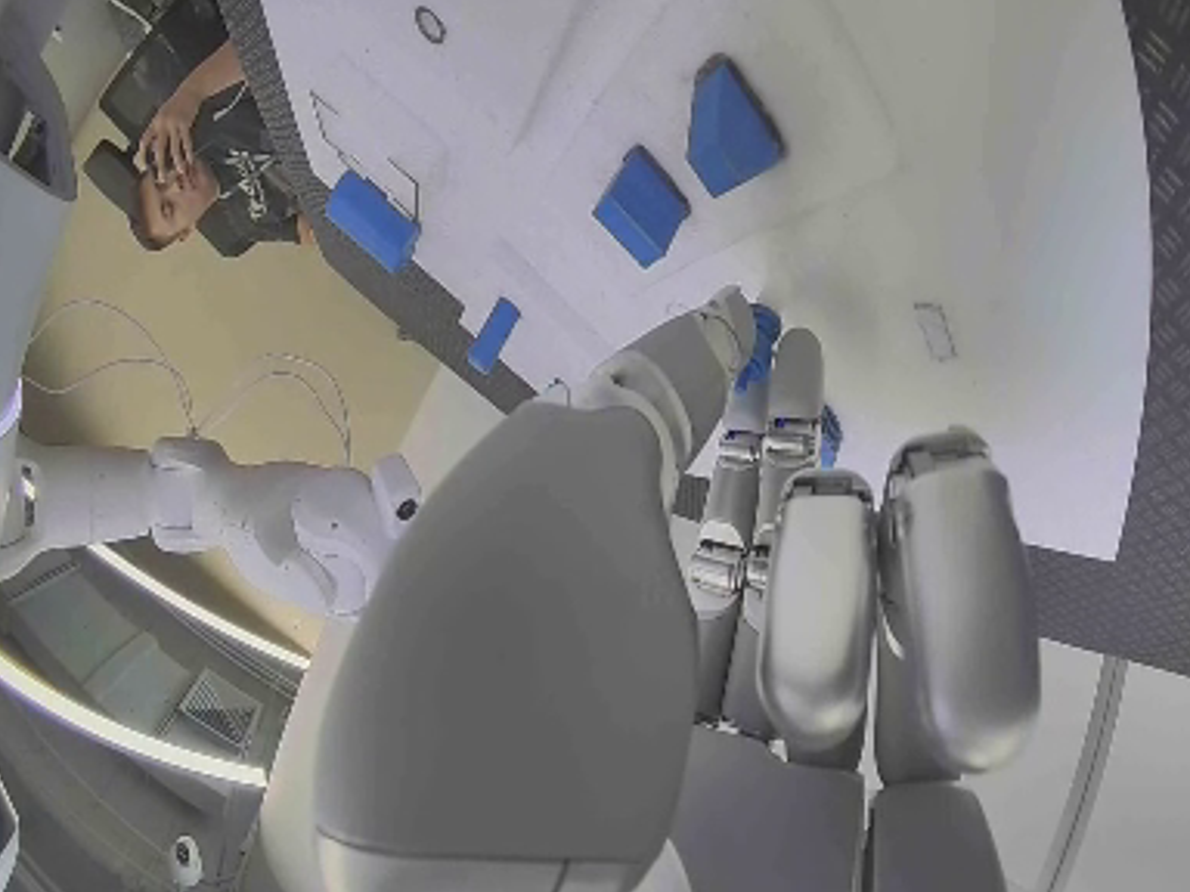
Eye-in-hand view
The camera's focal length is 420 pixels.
the small blue block at (643, 205) width estimate: 2 centimeters
